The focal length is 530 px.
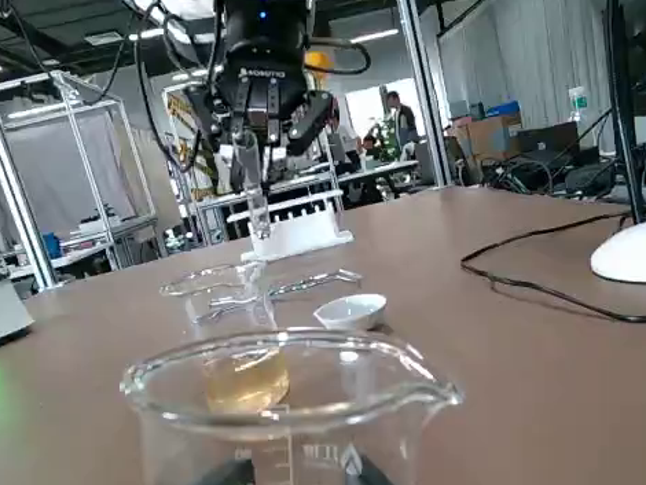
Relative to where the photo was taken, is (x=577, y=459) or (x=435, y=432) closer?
(x=577, y=459)

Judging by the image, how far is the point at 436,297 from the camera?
0.54 m

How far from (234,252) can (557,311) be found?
93.0 centimetres

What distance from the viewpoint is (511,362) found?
358 millimetres

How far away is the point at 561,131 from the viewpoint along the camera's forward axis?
4.263 ft

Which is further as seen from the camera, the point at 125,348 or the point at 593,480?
the point at 125,348

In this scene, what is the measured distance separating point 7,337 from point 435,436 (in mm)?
816

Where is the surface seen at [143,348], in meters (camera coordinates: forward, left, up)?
(0.623, 0.210, -0.125)

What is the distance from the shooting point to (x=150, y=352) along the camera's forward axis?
595 millimetres

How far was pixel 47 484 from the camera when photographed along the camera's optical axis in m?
0.34

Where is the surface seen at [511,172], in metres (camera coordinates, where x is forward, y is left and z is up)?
(1.176, -0.418, 0.154)

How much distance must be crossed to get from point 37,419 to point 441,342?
0.36m

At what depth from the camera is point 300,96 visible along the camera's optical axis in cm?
46.9

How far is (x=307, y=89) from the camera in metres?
0.48

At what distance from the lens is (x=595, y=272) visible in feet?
1.61

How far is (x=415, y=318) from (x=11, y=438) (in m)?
0.36

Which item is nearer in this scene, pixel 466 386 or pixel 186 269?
pixel 466 386
